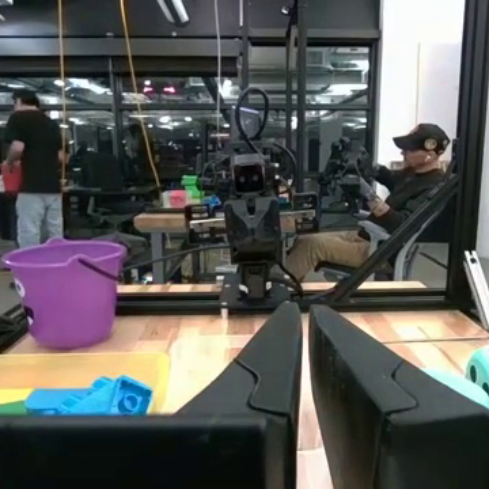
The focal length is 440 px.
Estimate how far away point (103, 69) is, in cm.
452.1
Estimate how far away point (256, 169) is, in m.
0.608
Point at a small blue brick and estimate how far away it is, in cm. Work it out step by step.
Position in the image: (132, 401)
Edge pixels: (116, 394), (151, 400)
Apparent size = sqrt((151 - 116)^2 + (400 - 394)^2) = 36 px
Physical size: about 3.0 cm
Depth = focal length * physical size / apparent size = 440 * 3.0 / 36 = 36.7 cm
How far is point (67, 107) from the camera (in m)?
4.542
